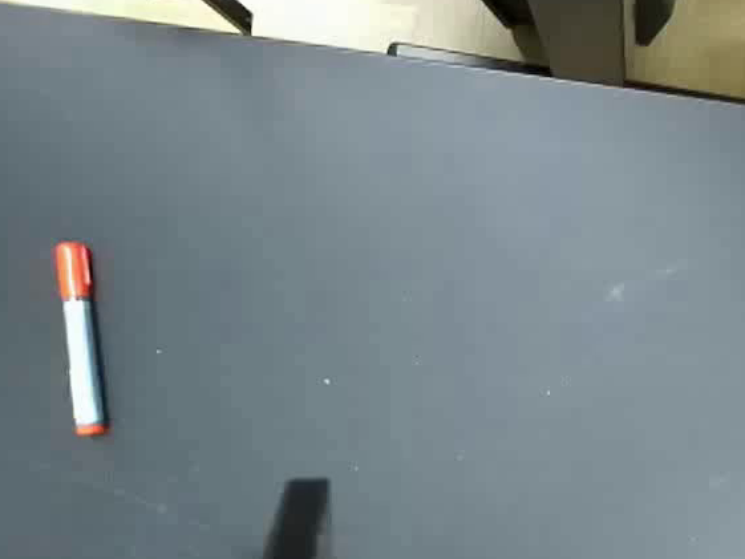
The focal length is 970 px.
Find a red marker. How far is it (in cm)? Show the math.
Location: (82, 344)
Edge pixels: (71, 242), (92, 436)
Apparent size = √((92 − 71)² + (436 − 242)²) = 195 px
Actual size ≈ 13.2 cm
Distance from the camera = focal length × actual size / apparent size = 970 × 13.2 / 195 = 65.7 cm
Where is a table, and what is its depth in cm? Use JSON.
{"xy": [493, 318], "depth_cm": 61.4}
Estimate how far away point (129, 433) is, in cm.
67.4
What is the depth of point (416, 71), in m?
0.61
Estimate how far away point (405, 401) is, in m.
0.63
